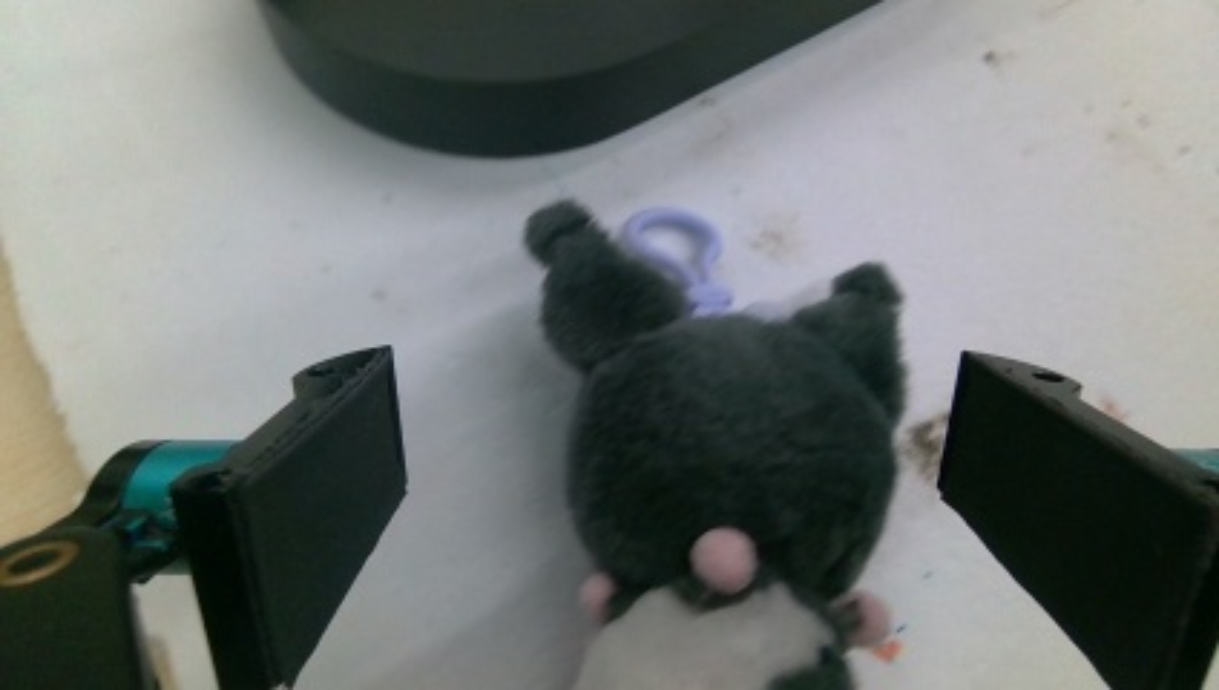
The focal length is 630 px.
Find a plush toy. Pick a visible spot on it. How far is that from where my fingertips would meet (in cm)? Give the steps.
Where the fingertips would meet: pixel (663, 386), depth ≈ 11.4 cm
Plush toy: pixel (728, 455), depth ≈ 10.4 cm
Ahead = object depth − fingertip depth = 10.4 − 11.4 = -1.0 cm
Right of the fingertips ≈ 1.0 cm
Down from the fingertips ≈ 1.1 cm
Total distance = √(ahead² + right² + down²) = √((-1.0)² + 1.0² + 1.1²) = 1.8 cm
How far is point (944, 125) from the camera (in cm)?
21.6
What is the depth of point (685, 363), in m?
0.115
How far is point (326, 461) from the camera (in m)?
0.070
